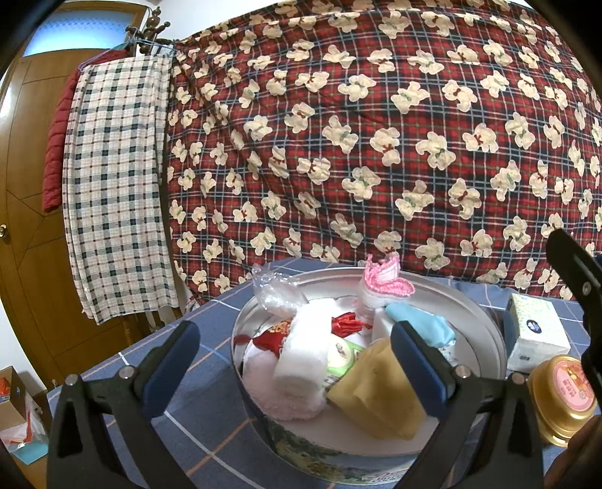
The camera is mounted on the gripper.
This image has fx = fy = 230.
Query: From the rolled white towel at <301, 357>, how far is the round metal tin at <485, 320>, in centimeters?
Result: 19.8 centimeters
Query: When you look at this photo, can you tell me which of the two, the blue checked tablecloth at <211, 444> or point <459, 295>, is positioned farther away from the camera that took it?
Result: Point <459, 295>
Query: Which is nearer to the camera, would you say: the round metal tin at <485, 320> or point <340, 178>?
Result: The round metal tin at <485, 320>
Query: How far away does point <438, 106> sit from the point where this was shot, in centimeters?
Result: 29.5 centimeters
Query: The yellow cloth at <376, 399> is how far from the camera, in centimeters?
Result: 11.4 centimeters
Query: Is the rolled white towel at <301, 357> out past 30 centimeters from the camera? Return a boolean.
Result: False
